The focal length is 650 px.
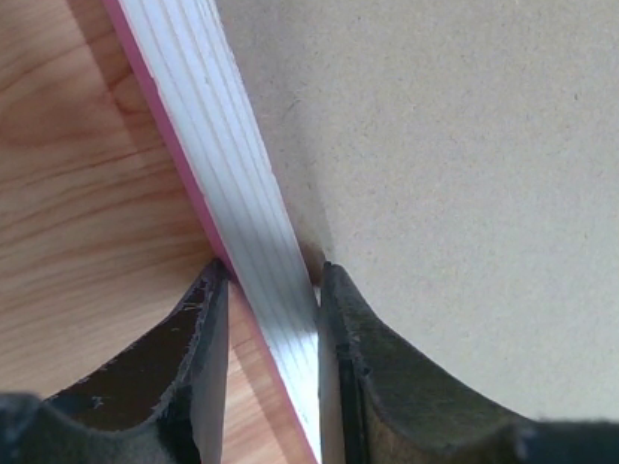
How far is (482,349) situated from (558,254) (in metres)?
0.037

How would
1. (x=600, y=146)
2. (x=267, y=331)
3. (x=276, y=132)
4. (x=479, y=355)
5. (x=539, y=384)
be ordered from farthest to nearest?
(x=539, y=384) → (x=479, y=355) → (x=600, y=146) → (x=267, y=331) → (x=276, y=132)

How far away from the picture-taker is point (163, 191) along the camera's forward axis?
13.4 cm

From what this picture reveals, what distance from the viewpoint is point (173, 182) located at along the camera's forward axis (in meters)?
0.134

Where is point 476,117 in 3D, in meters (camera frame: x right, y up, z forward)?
(0.039, 0.027, 0.153)

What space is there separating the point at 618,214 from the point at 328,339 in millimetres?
122

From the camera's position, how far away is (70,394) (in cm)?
7.6

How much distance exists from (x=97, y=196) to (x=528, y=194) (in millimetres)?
113

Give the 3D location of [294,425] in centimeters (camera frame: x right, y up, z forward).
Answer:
(-0.4, -5.3, 17.8)

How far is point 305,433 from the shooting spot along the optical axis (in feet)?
0.593

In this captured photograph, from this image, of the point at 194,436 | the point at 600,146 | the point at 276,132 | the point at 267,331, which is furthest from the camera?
the point at 600,146

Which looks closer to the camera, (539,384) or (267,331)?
(267,331)

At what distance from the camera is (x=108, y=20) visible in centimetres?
11.1

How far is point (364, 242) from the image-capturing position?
15.8cm

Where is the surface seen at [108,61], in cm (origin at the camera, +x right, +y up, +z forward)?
(-3.7, 3.1, 11.5)

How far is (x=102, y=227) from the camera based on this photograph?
0.131 metres

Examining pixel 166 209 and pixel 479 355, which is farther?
pixel 479 355

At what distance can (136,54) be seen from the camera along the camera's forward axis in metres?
0.110

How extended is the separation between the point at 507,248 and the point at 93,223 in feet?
0.374

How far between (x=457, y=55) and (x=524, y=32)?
1.8 centimetres

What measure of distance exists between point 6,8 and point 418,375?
0.087m

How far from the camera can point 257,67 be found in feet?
0.399
